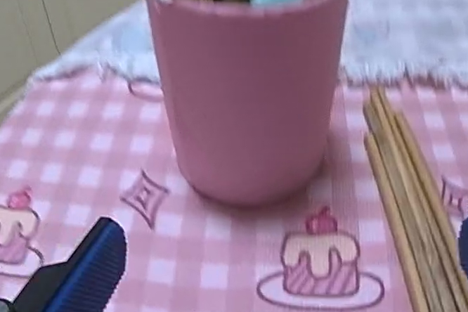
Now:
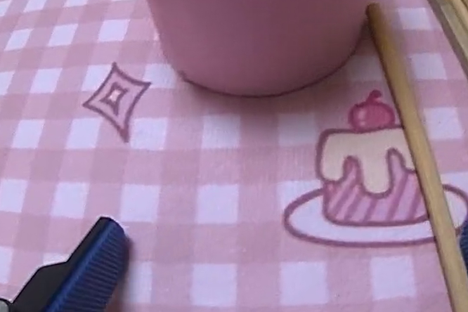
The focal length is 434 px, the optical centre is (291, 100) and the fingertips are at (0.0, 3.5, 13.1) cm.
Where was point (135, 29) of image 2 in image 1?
[158, 146]
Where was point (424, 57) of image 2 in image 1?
[364, 182]
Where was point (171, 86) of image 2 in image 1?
[185, 194]
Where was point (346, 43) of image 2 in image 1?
[307, 173]
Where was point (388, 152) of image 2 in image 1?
[330, 249]
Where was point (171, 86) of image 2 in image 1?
[184, 193]
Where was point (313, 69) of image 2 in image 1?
[283, 191]
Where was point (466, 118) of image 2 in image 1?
[388, 228]
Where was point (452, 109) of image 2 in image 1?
[380, 221]
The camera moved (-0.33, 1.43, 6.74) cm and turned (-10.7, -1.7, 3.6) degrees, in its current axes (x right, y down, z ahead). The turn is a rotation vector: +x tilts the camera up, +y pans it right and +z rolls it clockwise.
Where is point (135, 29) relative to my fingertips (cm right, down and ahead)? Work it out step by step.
Same point in image 1: (158, 146)
Lens distortion: too large to triangulate
Estimated depth ~ 16.2 cm
Right of the camera ~ -6.1 cm
Down from the camera ~ -2.8 cm
Offset = (right, down, depth) - fingertips = (-6.1, -2.8, 16.2) - (0.0, 3.5, 13.1) = (-6.1, -6.3, 3.1) cm
Between the fingers? no
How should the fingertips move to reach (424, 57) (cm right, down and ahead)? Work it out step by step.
Same point in image 1: (364, 182)
Lens distortion: small
Without the rotation = (364, 182) rotated by (10.7, 1.7, -3.6) degrees = (378, 95)
Disparity in x = 378 - 424 = -46 px
Pixels from centre = 378 - 291 = 87 px
Depth = (focal length * move right - pixels from centre * move ahead) / disparity = (434 * (-0.33) - 87 * 6.74) / (-46) = (-143.22 - 586.38) / (-46) = -729.6 / (-46) = 15.9 cm
Right of the camera ~ 5.1 cm
Down from the camera ~ -1.6 cm
Offset = (right, down, depth) - fingertips = (5.1, -1.6, 15.9) - (0.0, 3.5, 13.1) = (5.1, -5.1, 2.8) cm
Between the fingers? no
